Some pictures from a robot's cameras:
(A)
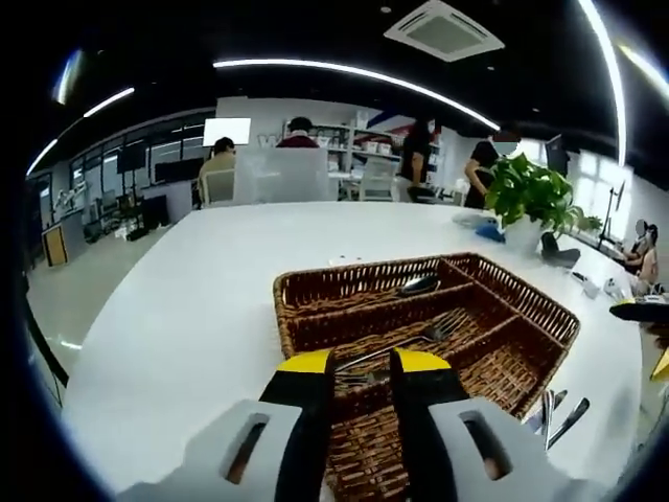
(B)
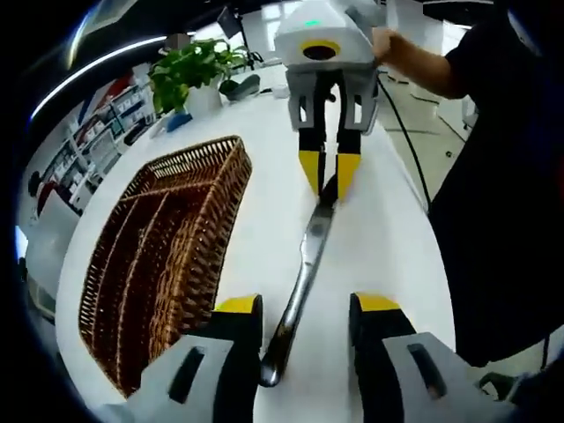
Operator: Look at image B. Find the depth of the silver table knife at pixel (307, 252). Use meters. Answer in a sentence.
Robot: The camera sees the silver table knife at pixel (307, 252) at a depth of 0.164 m.
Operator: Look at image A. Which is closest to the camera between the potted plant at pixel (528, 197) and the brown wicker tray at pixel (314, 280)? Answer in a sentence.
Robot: Measured from the camera, the closer of the potted plant at pixel (528, 197) and the brown wicker tray at pixel (314, 280) is the brown wicker tray.
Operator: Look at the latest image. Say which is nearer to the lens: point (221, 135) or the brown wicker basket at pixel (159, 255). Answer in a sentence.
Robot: Of point (221, 135) and the brown wicker basket at pixel (159, 255), the shallower in depth is the brown wicker basket at pixel (159, 255).
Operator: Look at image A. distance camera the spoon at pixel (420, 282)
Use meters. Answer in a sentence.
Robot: Seen from the camera, the spoon at pixel (420, 282) lies at a depth of 0.299 m.
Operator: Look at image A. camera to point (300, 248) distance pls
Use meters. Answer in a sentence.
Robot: As far as I can tell, point (300, 248) is 0.450 m from the camera.
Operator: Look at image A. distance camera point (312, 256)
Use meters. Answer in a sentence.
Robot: Relative to the camera, point (312, 256) sits at a depth of 0.417 m.
